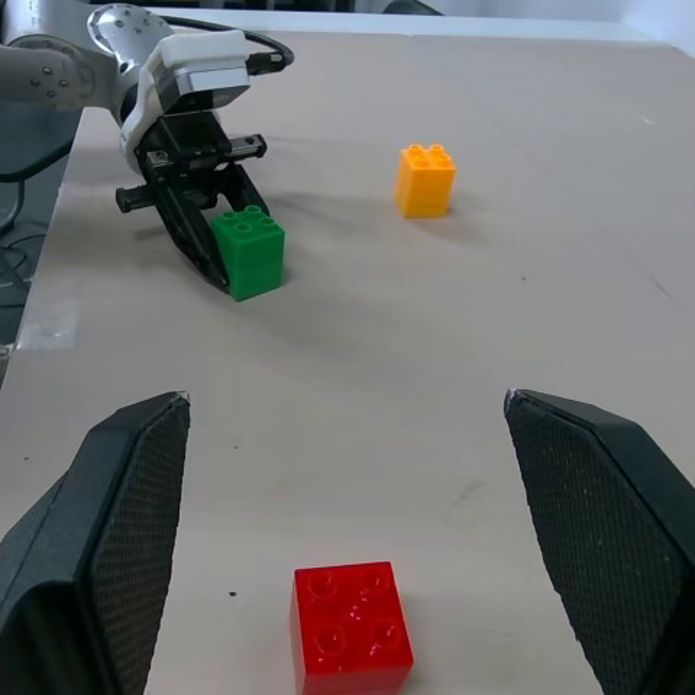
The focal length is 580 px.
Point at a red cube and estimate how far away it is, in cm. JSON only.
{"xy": [351, 629], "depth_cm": 16.3}
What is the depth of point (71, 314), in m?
0.300
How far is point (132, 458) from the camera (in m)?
0.074
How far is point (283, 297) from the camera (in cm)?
32.3
